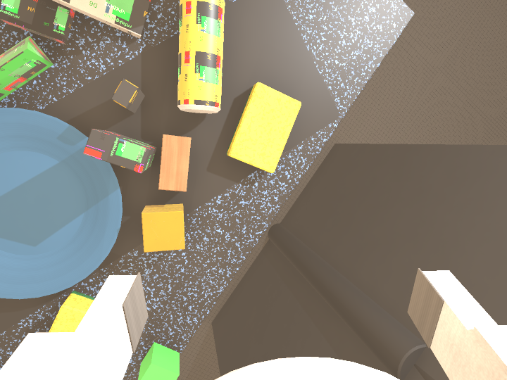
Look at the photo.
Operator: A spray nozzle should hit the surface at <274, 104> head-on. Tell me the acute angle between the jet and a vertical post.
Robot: 0 degrees
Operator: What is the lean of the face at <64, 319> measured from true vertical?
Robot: 90 degrees
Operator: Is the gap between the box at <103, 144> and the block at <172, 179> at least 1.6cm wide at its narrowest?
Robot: nope
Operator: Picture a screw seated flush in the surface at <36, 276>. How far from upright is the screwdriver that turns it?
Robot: 25 degrees
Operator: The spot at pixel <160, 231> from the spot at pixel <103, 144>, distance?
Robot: 12.7cm
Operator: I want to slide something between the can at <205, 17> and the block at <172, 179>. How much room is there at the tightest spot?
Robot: 3.2cm
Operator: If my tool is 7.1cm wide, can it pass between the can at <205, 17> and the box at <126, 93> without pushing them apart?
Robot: nope
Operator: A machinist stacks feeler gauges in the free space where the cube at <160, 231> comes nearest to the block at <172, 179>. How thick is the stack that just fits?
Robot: 2.3cm
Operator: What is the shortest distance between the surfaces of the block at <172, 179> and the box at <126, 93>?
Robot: 4.5cm
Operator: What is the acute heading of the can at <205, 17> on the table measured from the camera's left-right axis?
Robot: 87 degrees
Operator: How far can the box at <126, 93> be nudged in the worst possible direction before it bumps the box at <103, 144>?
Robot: 3.1cm
